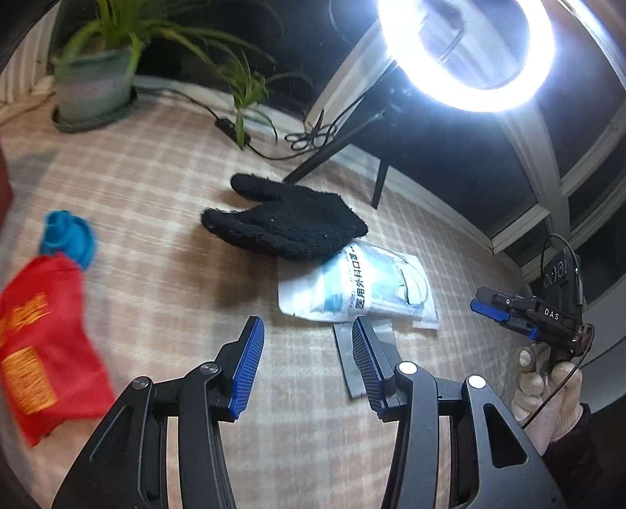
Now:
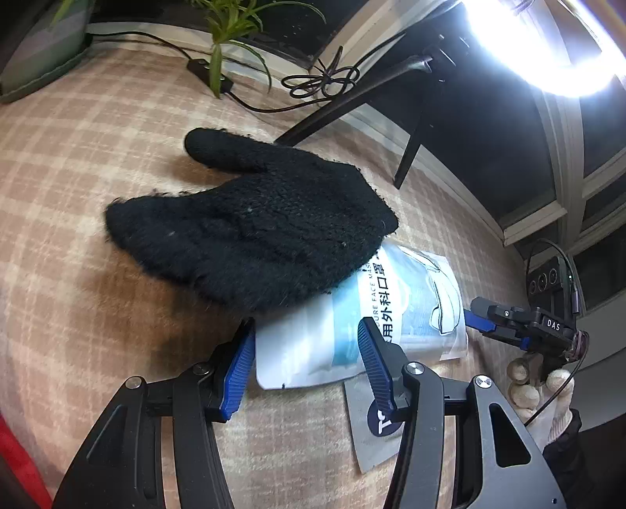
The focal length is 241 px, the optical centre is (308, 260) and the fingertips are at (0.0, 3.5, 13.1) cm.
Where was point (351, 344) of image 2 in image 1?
[335, 297]
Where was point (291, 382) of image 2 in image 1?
[298, 313]
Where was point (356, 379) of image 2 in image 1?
[341, 325]
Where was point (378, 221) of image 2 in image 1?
[350, 226]
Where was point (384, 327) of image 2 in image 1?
[358, 290]
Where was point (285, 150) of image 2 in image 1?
[290, 186]
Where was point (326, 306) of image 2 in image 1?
[319, 273]
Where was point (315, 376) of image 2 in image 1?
[314, 314]
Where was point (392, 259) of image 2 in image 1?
[364, 252]
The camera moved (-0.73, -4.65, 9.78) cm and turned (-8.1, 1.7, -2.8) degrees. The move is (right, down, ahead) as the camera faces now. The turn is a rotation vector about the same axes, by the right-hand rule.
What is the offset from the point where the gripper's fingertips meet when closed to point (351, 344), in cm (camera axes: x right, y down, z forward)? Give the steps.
In image 1: (335, 297)
Lens distortion: small
Corrected for the turn = (335, 297) rotated by (8.1, -1.7, 2.8) degrees = (327, 264)
Shift in y = 264 − 344 = -80 px
Pixels from centre = 264 − 260 = 4 px
Depth = (focal length × move down − pixels from centre × move ahead) / shift = (241 × (-4.65) − 4 × 9.78) / (-80) = (-1120.65 − 39.12) / (-80) = -1159.77 / (-80) = 14.5 cm
Right of the camera ≈ 2.7 cm
Down from the camera ≈ 5.3 cm
From the fingertips = (right, down, depth) − fingertips = (2.7, 5.3, 14.5) − (0.0, 3.5, 13.1) = (2.7, 1.8, 1.4) cm
Between the fingers? no
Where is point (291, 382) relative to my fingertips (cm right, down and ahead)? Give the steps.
In image 1: (298, 313)
Lens distortion: too large to triangulate
Depth by eye ≈ 11.3 cm
Right of the camera ≈ -0.9 cm
Down from the camera ≈ 6.3 cm
From the fingertips = (right, down, depth) − fingertips = (-0.9, 6.3, 11.3) − (0.0, 3.5, 13.1) = (-0.9, 2.8, -1.8) cm
Between the fingers? no
